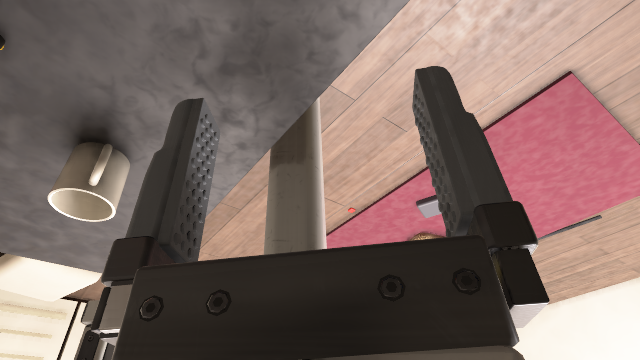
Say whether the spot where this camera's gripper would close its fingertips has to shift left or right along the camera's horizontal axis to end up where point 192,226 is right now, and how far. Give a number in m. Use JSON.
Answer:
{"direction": "left", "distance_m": 0.033}

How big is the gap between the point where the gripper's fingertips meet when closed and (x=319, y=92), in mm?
372

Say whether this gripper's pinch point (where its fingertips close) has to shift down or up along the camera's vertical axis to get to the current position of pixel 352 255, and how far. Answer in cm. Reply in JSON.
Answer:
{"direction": "down", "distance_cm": 4.1}

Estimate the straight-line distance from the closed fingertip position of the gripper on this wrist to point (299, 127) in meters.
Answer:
0.543

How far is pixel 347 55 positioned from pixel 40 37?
346 millimetres

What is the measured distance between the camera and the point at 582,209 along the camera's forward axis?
83.48 inches

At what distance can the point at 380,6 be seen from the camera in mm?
400

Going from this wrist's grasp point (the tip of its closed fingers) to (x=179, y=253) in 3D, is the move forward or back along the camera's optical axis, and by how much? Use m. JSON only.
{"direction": "back", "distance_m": 0.032}

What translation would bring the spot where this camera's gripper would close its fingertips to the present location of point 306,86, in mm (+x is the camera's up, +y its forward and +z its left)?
(94, 353, 14)

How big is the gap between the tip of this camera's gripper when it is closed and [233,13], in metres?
0.326

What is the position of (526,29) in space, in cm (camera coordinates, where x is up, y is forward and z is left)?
(50.4, 124.8, -69.2)

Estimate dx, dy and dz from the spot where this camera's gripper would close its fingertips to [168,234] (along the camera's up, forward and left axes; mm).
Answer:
(-40, -36, 34)

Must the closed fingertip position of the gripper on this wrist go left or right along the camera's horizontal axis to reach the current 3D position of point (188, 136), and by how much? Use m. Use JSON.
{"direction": "left", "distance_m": 0.037}

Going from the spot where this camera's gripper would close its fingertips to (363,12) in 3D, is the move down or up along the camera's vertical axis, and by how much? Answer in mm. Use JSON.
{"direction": "up", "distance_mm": 155}

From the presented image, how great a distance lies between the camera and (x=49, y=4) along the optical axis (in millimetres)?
387

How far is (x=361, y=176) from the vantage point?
1852 millimetres

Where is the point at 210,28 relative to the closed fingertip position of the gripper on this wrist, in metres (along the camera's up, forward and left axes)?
(0.142, 0.286, 0.118)

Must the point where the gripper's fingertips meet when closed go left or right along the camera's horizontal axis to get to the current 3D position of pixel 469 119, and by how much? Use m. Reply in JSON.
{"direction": "right", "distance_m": 0.044}

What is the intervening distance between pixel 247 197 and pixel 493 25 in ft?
4.417

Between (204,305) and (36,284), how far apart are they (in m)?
2.977
